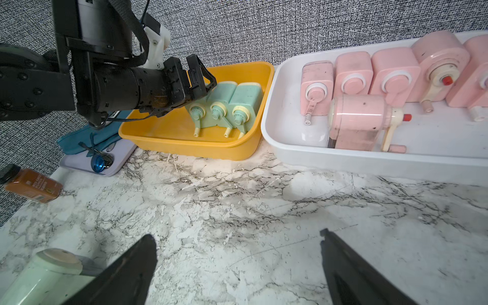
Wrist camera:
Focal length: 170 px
Relative to the gripper, how far over to the left or right is the white plastic tray @ x=432, y=149? Answer: 290 mm right.
Give me the depth of the white plastic tray @ x=432, y=149. Answer: Approx. 255 mm.
